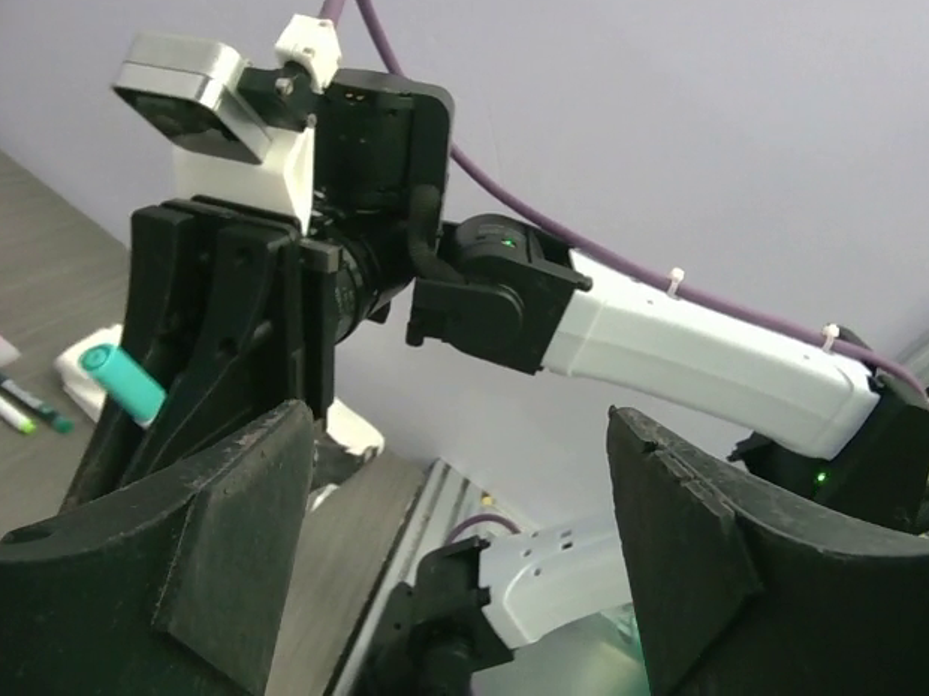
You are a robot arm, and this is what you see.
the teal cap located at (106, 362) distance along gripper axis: 4.7 cm.
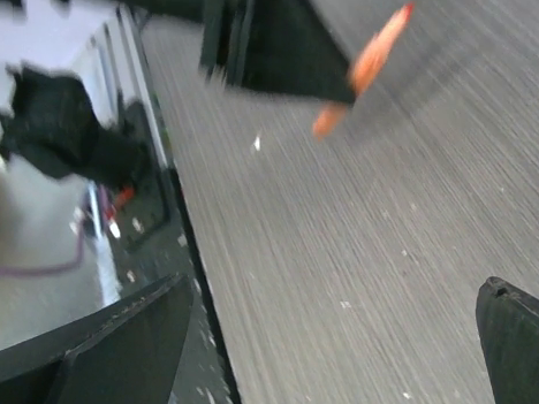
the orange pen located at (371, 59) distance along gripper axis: 21.6 cm.
